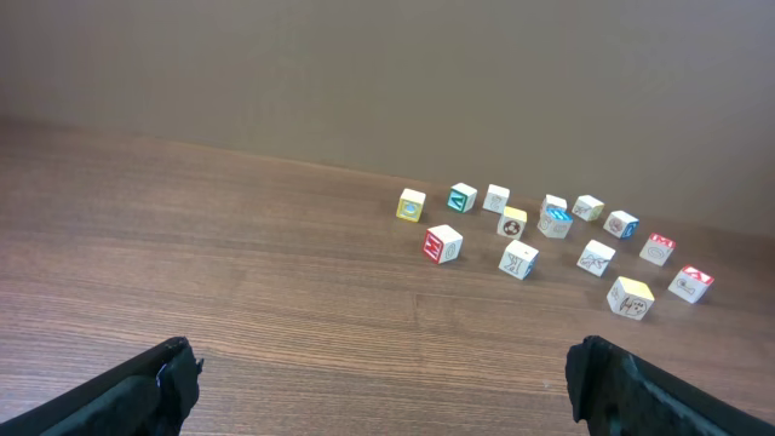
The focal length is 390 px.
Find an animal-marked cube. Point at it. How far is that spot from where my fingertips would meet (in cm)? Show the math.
Where the fingertips would meet: at (384, 358), depth ≈ 9.5 cm
Animal-marked cube: at (521, 254), depth ≈ 43.7 cm
Forward = object depth - fingertip depth = 43.7 - 9.5 = 34.2 cm
Right of the fingertips ≈ 14.9 cm
Down from the fingertips ≈ 0.6 cm
Straight-line distance = √(forward² + right² + down²) = √(34.2² + 14.9² + 0.6²) = 37.3 cm
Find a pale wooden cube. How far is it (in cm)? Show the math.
Position in the image: (598, 253)
Opposite edges: (588, 271), (603, 245)
Apparent span = √((603 - 588)² + (271 - 245)²) = 30 px
Physical span ≈ 3.7 cm
Depth = focal length · physical span / apparent span = 390 · 3.7 / 30 = 48.1 cm
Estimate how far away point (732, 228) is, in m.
0.699
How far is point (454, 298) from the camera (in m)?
0.394
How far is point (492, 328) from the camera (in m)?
0.365
